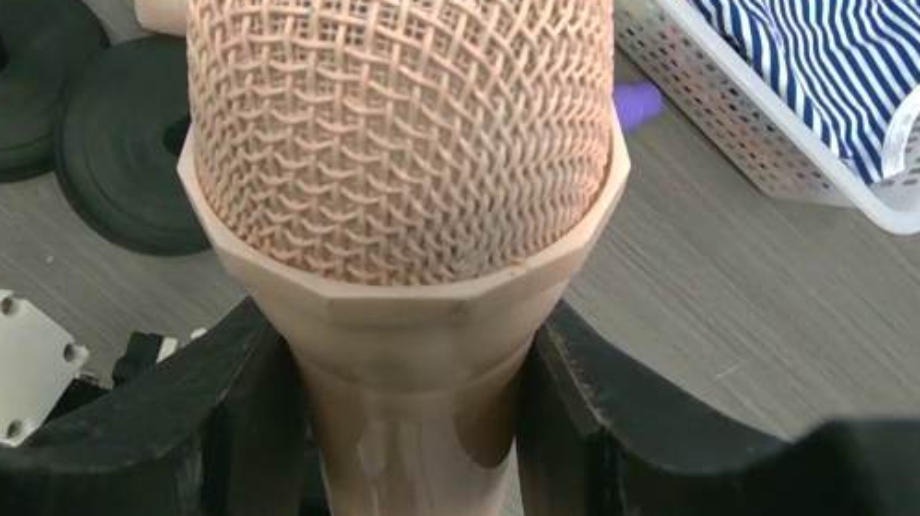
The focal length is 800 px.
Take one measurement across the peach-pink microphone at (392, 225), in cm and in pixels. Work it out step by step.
Actual size: about 4.5 cm
Edge pixels: (205, 225), (603, 225)
Size in the image = 603 - 205 = 398 px
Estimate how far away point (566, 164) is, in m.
0.086
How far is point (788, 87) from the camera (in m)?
0.444
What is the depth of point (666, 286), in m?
0.517
